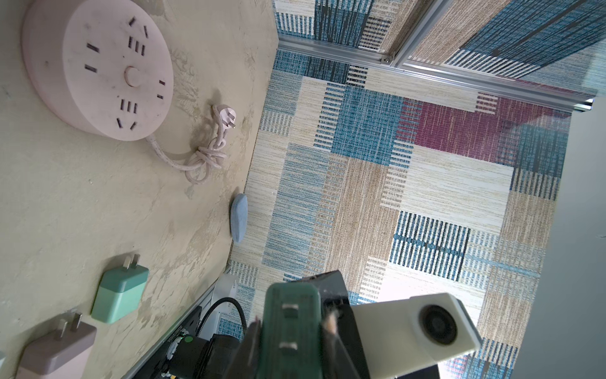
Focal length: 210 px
the teal plug seen at (123, 280) width, estimated - 2 inches
